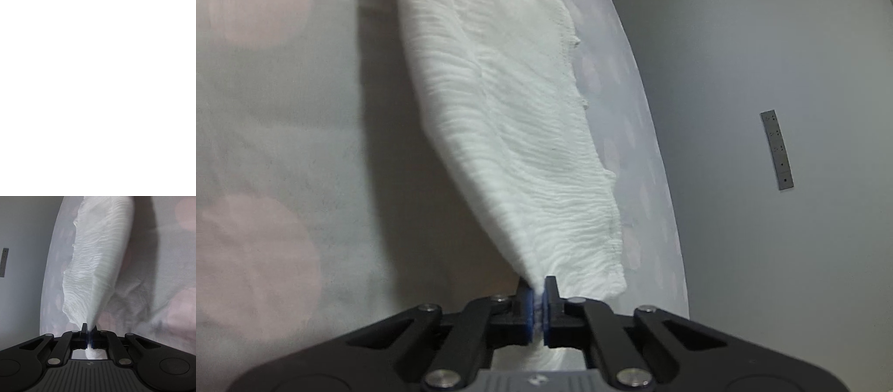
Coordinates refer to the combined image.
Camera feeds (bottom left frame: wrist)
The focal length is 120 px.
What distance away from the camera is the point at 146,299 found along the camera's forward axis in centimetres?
17.5

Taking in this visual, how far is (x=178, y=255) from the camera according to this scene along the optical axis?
0.134m

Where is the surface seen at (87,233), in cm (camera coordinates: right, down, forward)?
(-2.7, -16.8, 30.6)

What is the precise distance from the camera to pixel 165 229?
14.7cm

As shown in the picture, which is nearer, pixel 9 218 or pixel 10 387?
pixel 10 387

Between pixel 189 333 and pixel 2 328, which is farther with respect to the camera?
pixel 2 328

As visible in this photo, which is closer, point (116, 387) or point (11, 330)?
point (116, 387)

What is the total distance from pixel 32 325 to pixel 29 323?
0.198 ft

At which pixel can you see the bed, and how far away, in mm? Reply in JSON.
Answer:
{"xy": [178, 270], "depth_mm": 135}

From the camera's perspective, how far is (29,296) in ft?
5.054

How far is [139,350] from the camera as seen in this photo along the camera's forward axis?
7.0cm

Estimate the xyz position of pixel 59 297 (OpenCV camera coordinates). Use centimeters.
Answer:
(-17.8, 1.4, 54.5)

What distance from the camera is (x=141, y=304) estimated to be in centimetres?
18.2

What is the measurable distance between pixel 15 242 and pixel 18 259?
0.861 ft

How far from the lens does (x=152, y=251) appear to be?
0.171 m

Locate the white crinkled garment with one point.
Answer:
(97, 257)

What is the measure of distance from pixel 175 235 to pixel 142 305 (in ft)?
0.397

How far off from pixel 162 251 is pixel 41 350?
0.621ft

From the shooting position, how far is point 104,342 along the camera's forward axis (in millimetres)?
99
